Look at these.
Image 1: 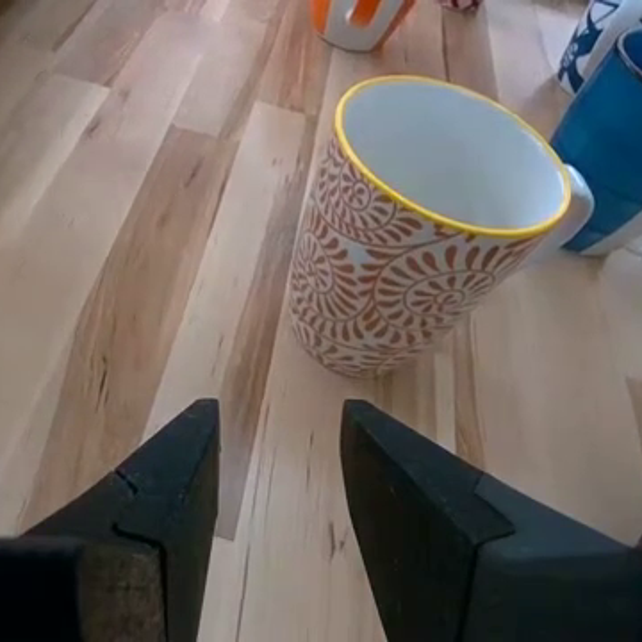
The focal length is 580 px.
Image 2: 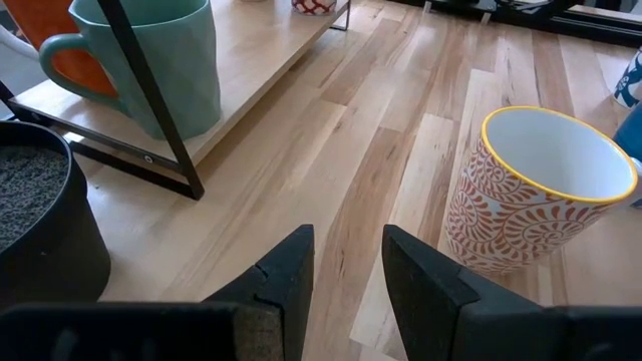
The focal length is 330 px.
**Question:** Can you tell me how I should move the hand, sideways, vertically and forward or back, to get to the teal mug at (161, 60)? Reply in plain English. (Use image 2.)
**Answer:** 12.0 cm to the left, 5.9 cm up and 13.6 cm forward to reach the teal mug at (161, 60).

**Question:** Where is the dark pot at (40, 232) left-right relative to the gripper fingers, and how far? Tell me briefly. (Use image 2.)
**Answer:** Approximately 15.2 cm to the left.

